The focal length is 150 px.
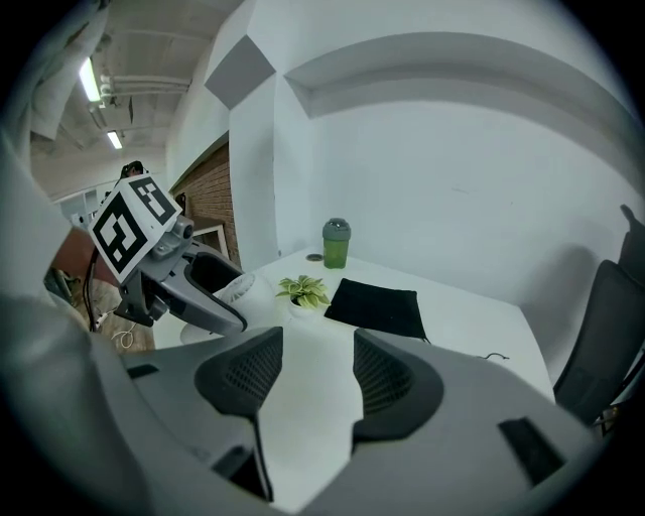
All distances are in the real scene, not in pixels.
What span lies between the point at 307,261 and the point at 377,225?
0.284 metres

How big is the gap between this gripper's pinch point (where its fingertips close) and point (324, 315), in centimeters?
20.0

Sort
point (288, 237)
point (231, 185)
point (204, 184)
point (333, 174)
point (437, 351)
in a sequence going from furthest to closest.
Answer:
point (204, 184)
point (231, 185)
point (288, 237)
point (333, 174)
point (437, 351)

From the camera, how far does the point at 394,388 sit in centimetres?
6.0

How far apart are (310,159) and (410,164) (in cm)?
40.5

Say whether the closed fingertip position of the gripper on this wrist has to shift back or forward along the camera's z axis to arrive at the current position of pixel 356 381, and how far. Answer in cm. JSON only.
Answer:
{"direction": "forward", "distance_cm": 6.8}

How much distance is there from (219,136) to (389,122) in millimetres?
1081

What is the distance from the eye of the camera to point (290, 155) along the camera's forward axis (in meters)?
0.527

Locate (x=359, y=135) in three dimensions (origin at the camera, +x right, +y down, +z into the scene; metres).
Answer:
(0.131, -0.426, 0.455)

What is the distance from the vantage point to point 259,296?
159mm

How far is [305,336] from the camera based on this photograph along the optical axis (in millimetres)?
250

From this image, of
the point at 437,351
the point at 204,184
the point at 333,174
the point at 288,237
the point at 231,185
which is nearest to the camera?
the point at 437,351

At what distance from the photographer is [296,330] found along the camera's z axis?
0.262m

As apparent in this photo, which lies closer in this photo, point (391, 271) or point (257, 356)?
point (257, 356)

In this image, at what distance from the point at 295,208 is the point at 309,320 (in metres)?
0.482

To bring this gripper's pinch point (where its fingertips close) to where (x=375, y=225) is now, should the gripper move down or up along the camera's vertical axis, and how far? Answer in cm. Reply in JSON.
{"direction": "up", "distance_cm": 16.0}

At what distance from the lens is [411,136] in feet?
1.199

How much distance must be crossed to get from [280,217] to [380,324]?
49.8 cm

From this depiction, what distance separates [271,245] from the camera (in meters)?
0.629

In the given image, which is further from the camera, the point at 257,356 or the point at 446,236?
the point at 446,236

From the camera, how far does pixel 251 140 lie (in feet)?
1.696

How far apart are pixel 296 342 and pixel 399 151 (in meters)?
0.589

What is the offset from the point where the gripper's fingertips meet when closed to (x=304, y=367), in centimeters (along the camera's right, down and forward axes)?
(-2.0, 11.6, 8.9)

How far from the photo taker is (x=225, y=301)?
0.156 meters

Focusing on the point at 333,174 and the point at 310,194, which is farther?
the point at 310,194

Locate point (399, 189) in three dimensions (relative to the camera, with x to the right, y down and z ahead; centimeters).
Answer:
(25.4, -21.3, 44.9)

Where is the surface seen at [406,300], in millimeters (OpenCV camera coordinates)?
(195, 108, 318)
